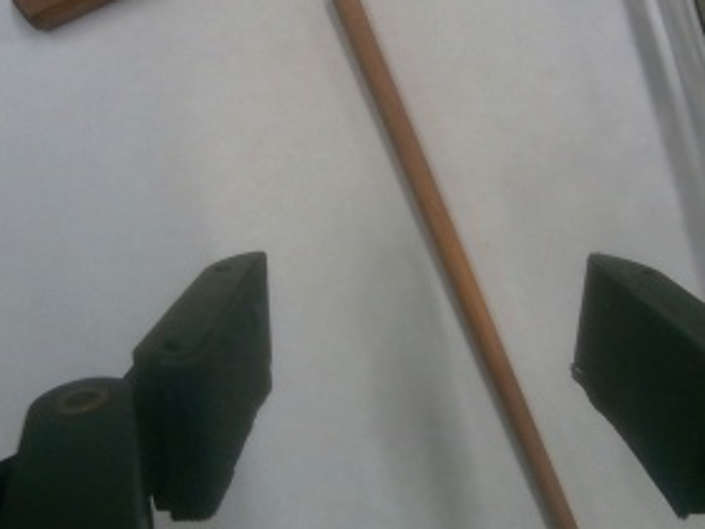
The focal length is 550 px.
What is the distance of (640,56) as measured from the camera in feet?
0.559

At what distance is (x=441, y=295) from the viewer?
0.514 feet

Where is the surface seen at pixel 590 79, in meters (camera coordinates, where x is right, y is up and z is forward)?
(0.075, 0.059, 0.168)

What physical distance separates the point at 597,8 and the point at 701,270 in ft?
0.294

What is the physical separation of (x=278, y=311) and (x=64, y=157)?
0.073 metres

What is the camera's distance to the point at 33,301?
5.86 inches

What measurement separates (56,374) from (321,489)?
76 mm

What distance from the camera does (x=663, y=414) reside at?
7.5cm

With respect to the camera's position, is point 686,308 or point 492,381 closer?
point 686,308

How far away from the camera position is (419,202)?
0.158 metres

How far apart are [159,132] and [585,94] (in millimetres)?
129

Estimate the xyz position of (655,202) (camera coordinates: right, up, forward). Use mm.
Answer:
(94, 19, 165)

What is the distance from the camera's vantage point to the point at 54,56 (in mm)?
157

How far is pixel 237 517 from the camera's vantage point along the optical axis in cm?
14.6

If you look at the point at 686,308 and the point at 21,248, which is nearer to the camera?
the point at 686,308

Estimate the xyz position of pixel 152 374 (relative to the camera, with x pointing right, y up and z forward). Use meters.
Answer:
(-0.024, -0.013, 0.067)

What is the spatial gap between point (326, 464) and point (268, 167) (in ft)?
0.275

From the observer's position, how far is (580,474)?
0.502ft

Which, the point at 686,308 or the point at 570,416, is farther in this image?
the point at 570,416

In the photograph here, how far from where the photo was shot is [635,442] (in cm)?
8.2

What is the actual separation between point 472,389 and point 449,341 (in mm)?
15
